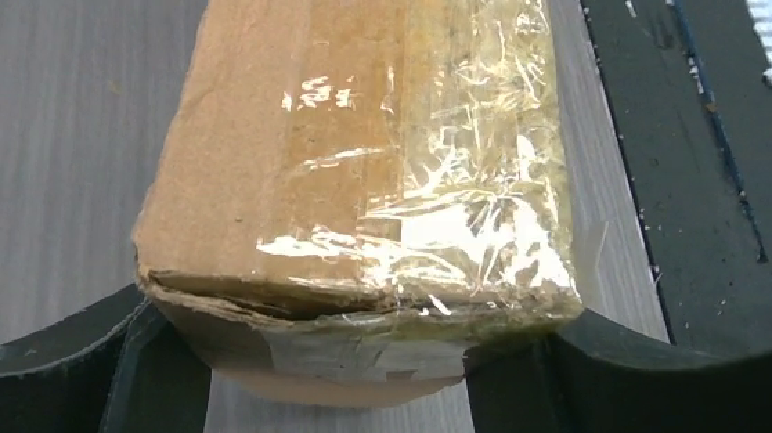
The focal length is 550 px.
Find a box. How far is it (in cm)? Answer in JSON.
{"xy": [353, 231], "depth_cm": 7.7}
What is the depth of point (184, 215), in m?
0.078
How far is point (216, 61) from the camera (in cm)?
9.2
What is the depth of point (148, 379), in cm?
9.1
